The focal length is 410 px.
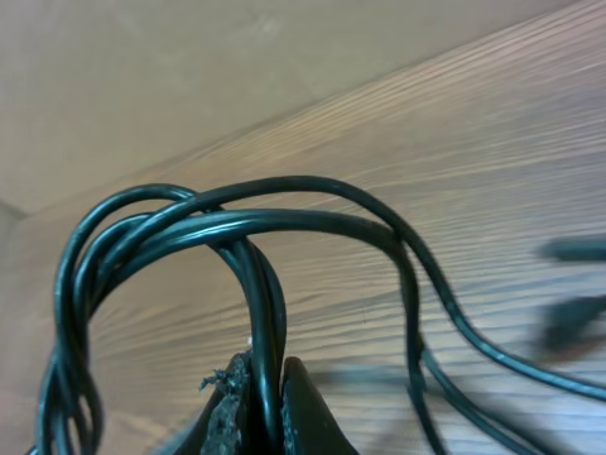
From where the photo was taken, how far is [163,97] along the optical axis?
21.43 inches

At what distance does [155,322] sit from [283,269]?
0.18 metres

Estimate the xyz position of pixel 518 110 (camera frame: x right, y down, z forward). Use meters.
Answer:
(0.175, -0.096, 0.343)

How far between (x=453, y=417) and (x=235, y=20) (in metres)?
0.42

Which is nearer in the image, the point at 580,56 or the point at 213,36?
the point at 580,56

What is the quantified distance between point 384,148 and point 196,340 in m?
0.27

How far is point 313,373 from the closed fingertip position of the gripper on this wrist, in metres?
0.24

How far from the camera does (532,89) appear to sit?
34.6cm

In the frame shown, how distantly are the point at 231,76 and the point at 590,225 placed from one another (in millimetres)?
397

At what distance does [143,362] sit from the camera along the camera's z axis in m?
0.44

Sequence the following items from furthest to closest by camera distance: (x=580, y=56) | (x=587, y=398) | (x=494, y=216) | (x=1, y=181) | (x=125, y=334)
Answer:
(x=1, y=181) > (x=125, y=334) > (x=580, y=56) > (x=494, y=216) > (x=587, y=398)

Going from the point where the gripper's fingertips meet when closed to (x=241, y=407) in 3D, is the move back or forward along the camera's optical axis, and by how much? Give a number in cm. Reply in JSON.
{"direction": "back", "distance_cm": 2.8}

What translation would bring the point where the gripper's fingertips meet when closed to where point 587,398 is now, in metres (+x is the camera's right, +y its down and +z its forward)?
(0.159, 0.058, 0.134)

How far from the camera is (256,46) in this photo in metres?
0.46

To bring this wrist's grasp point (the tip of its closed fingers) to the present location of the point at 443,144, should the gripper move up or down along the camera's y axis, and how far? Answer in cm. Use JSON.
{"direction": "up", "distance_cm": 10.7}

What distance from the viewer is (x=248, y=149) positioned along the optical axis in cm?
53.9

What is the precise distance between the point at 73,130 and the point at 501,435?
2.237 ft

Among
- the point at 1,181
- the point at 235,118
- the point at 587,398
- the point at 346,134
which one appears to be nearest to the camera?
the point at 587,398

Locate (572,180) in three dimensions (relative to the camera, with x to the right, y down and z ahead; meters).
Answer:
(0.185, -0.033, 0.292)

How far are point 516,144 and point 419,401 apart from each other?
8.17 inches

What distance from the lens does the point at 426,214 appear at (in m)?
0.34

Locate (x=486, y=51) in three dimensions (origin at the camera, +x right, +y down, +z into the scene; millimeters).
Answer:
(173, -166, 394)

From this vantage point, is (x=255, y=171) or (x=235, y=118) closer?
(x=255, y=171)

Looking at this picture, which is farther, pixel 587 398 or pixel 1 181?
pixel 1 181

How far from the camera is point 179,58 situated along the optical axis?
485 millimetres

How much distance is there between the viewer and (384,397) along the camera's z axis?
0.29 metres

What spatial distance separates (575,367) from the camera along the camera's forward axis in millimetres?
239
